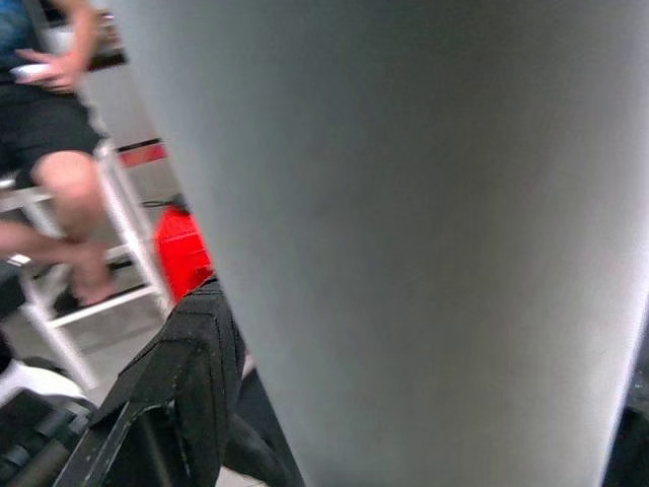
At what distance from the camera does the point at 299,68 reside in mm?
45

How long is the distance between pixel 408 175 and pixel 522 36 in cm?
1.9

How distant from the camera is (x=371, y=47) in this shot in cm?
4.3

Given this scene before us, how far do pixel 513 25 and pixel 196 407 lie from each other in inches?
2.73

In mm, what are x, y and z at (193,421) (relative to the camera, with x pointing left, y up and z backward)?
(22, -30, -66)

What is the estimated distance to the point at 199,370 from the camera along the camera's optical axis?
0.069 metres

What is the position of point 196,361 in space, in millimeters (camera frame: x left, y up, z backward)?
(22, -21, -68)

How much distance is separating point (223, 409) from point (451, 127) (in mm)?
63

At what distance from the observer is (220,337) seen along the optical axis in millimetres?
76

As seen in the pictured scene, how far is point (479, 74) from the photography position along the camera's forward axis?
1.74 inches

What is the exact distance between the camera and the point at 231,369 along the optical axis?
0.080 metres

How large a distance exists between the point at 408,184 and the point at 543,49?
20 mm

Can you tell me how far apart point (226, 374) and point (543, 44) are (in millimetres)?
72

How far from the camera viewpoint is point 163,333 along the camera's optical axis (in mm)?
72

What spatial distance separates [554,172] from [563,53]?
13mm

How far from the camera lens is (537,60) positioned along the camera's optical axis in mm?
45

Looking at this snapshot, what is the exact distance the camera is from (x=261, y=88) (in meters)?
0.047

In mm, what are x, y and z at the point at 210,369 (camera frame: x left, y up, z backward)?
(21, -23, -72)
